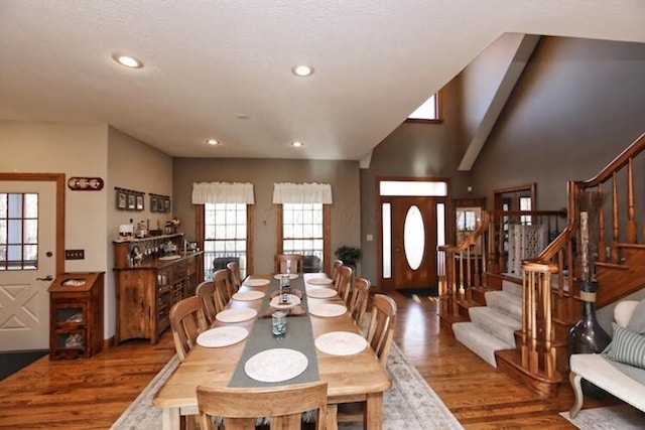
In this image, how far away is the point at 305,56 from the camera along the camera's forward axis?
2.10 meters

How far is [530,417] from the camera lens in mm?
2234

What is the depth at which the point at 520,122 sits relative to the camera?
524 centimetres

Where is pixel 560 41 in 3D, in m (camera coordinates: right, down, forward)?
(3.59, -2.61, 4.43)

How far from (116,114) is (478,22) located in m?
3.50

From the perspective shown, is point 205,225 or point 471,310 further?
point 205,225

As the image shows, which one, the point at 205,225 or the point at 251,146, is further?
the point at 205,225

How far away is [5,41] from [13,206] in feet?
7.80

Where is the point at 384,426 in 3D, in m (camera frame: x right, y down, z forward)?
(0.45, 1.53, 2.12)

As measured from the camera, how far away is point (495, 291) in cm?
383

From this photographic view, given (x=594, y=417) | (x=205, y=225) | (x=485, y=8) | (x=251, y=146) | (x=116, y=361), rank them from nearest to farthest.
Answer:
1. (x=485, y=8)
2. (x=594, y=417)
3. (x=116, y=361)
4. (x=251, y=146)
5. (x=205, y=225)

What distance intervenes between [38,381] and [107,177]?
85.0 inches

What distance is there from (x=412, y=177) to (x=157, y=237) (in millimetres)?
4971

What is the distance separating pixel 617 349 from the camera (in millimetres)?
2127

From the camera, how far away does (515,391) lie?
8.45 feet

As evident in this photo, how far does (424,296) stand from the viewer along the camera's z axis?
18.6ft

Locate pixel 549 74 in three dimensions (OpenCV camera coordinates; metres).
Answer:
(3.61, -2.24, 4.66)

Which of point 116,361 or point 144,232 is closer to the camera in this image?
point 116,361

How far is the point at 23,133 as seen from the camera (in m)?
3.42

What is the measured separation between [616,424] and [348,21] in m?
3.33

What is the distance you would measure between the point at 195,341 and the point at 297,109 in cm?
236

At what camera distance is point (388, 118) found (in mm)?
3355

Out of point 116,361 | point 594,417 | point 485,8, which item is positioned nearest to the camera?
point 485,8
